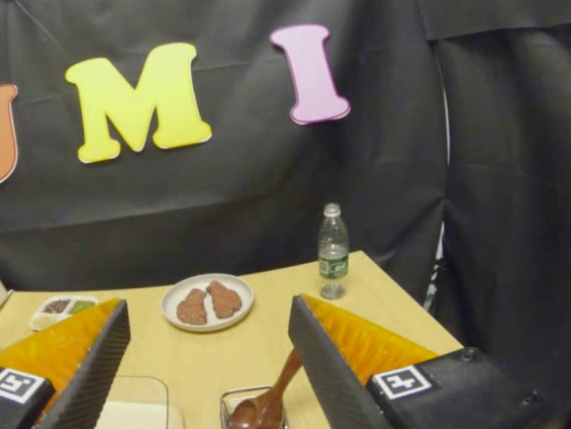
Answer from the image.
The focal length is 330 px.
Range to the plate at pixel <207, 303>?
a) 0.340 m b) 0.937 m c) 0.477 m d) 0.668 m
d) 0.668 m
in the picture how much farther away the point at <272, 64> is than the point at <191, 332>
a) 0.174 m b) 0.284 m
a) 0.174 m
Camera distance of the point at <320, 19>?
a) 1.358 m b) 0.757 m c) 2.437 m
b) 0.757 m
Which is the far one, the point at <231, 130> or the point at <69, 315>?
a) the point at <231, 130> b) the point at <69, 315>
a) the point at <231, 130>
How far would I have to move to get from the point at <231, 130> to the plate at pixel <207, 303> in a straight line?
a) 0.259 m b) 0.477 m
b) 0.477 m
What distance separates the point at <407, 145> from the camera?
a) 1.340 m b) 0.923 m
b) 0.923 m
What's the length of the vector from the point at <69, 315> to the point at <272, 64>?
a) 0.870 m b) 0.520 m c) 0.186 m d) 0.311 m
a) 0.870 m
